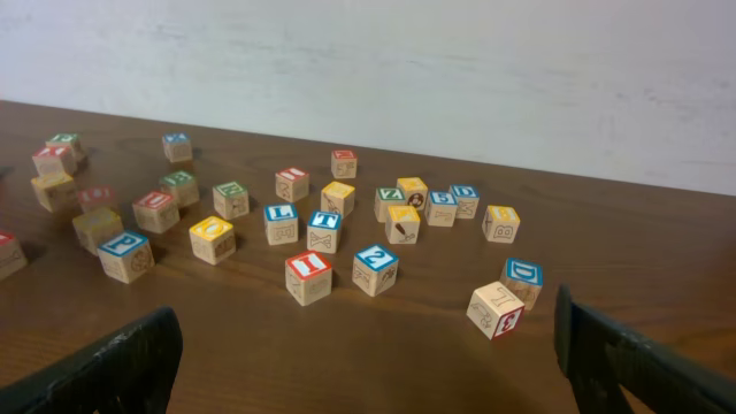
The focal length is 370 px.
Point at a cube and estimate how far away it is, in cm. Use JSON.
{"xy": [495, 314], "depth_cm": 29.3}
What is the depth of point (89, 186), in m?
0.454
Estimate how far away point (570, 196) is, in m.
0.542
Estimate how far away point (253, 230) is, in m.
0.405
